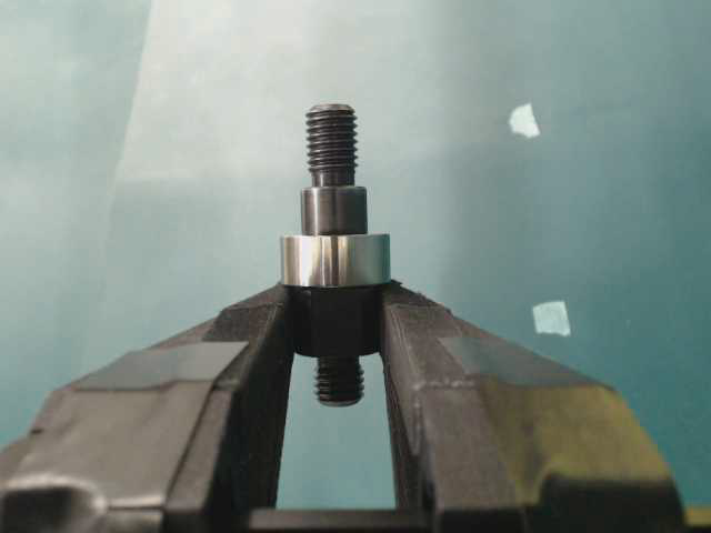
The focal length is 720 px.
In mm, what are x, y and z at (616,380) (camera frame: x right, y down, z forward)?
(88, 34, 240)

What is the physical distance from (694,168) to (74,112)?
28.1 cm

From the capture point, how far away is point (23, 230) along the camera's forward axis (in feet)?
1.080

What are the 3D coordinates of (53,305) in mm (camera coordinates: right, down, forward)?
(-126, 12, 306)

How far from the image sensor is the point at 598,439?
0.070 m

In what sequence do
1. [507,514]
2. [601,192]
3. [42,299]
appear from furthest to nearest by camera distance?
[42,299] > [601,192] > [507,514]

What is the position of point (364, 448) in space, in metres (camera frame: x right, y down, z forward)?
(0.005, 0.059, 0.250)

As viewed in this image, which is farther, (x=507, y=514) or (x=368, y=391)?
(x=368, y=391)

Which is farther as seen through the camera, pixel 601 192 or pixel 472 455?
pixel 601 192

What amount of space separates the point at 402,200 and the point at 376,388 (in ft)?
0.255

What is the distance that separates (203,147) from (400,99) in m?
0.091

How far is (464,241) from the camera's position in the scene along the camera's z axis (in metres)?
0.276

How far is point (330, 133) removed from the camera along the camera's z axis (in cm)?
15.5

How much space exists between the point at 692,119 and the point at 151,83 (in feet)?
0.794

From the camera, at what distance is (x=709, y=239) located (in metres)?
0.255

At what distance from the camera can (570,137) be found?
0.285 meters

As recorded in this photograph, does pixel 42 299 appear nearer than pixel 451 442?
No

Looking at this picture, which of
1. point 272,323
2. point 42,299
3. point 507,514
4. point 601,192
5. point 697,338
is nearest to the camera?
point 507,514

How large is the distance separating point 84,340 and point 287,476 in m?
0.106

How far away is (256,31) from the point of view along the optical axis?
13.76 inches

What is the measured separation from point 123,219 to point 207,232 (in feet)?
0.138

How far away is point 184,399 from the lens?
0.077 m

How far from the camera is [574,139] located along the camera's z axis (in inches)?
11.21
